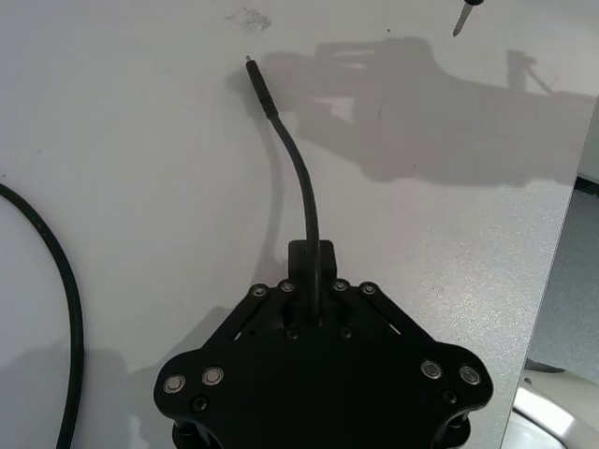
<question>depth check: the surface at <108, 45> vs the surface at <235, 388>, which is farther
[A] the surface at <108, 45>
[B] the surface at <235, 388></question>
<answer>[A]</answer>
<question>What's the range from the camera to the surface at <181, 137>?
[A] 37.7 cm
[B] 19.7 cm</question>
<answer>[B]</answer>
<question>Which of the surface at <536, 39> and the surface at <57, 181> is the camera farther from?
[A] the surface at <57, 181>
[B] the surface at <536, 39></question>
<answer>[B]</answer>
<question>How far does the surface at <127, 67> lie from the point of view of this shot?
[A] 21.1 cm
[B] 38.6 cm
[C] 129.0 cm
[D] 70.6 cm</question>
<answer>[A]</answer>
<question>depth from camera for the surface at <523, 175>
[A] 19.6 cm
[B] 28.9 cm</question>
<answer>[A]</answer>
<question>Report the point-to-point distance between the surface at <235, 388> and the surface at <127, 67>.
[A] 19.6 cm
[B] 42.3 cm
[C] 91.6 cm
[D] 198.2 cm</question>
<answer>[A]</answer>
